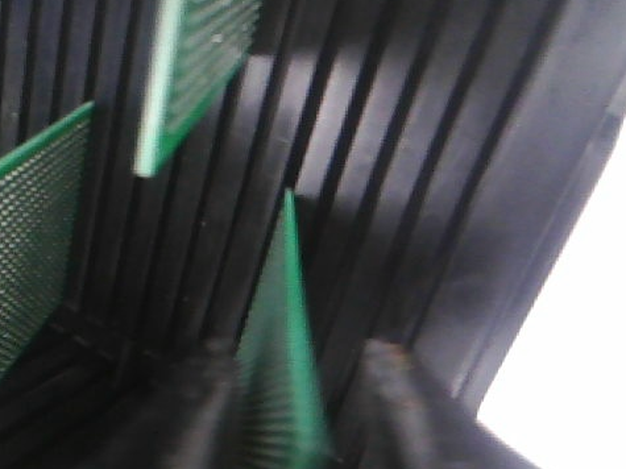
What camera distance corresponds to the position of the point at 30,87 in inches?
6.52

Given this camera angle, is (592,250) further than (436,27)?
Yes

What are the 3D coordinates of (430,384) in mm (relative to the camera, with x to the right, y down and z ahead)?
(18, 23, 99)

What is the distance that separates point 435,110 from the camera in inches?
5.06

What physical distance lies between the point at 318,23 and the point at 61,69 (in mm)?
69

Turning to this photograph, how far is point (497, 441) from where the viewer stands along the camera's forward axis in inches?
3.28

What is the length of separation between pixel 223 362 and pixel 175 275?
0.204 ft

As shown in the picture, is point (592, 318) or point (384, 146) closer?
point (384, 146)

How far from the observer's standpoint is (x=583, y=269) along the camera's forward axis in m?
0.155

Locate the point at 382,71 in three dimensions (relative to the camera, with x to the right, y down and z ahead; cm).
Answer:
(1.4, -3.3, 13.0)

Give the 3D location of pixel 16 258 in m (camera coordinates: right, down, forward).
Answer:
(-0.064, 0.005, 0.138)

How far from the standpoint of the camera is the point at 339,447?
0.163 metres

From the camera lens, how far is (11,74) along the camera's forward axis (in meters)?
0.165

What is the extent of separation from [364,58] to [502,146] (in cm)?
3.2

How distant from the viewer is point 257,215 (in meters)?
0.151

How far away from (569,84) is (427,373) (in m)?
0.057

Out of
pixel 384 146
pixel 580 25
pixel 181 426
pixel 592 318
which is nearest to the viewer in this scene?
pixel 181 426

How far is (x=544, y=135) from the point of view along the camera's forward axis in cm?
12.1

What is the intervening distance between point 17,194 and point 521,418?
13.1cm

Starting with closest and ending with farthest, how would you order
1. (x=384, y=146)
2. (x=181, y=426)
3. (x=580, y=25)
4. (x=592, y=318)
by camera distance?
(x=181, y=426), (x=580, y=25), (x=384, y=146), (x=592, y=318)

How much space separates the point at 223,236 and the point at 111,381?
5.8 cm

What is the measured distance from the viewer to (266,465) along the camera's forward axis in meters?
0.075
